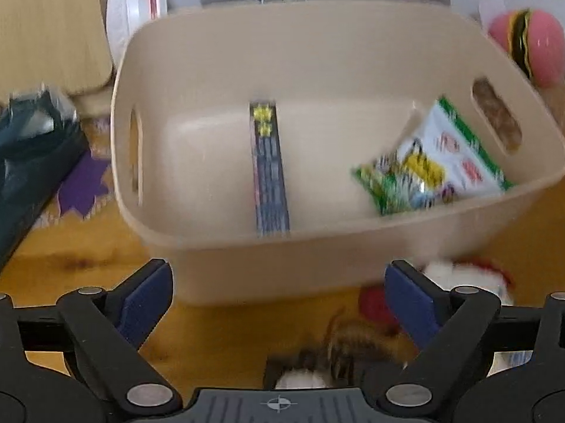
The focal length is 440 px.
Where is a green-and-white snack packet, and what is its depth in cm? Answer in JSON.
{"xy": [433, 165], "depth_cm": 31.0}
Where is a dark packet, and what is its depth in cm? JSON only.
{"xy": [4, 179], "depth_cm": 29.4}
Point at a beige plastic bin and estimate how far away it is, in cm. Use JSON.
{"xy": [459, 243], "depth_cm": 27.9}
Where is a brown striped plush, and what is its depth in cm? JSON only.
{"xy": [346, 352], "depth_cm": 26.6}
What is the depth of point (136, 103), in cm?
30.9
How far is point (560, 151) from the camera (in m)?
0.26
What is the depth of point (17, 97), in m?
0.34
